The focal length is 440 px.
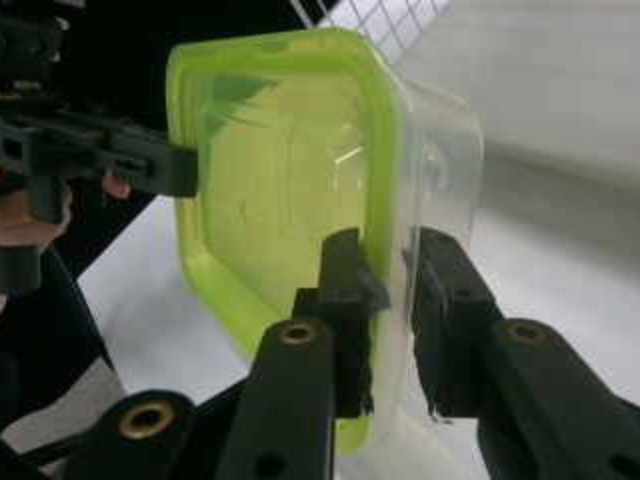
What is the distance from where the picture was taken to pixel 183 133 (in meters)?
0.21

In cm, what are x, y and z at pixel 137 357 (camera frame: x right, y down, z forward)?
(-15.2, 9.8, 37.2)

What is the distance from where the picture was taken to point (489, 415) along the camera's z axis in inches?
2.79

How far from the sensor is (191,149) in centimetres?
20.9

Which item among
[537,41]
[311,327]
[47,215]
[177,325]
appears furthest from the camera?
[177,325]

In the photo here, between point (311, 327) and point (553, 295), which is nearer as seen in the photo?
point (311, 327)

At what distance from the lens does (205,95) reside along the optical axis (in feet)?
0.66

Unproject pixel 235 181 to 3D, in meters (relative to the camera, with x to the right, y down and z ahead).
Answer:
(-0.038, -0.026, 0.198)

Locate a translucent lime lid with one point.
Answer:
(277, 191)

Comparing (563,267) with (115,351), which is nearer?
(563,267)

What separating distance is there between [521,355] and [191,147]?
0.610 ft

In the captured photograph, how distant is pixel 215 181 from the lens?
208 millimetres

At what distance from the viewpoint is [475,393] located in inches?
2.95

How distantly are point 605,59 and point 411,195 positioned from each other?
261mm

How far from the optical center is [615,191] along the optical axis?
0.756ft

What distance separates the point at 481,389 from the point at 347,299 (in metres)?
0.03

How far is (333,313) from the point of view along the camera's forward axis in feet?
0.23
